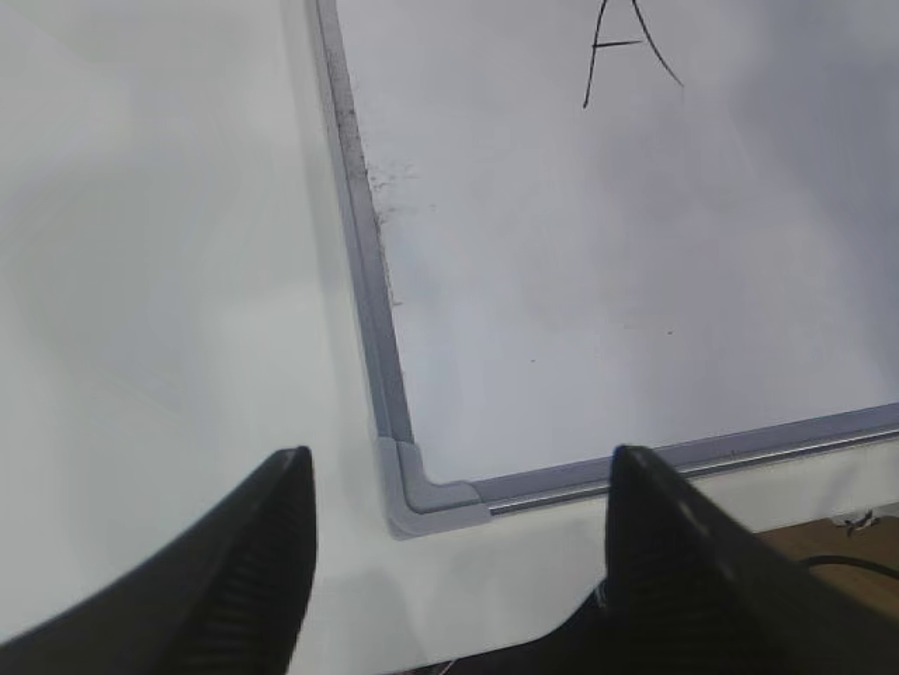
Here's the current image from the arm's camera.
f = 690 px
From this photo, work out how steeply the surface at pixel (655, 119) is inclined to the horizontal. About 0°
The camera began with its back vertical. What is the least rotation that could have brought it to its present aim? About 73°
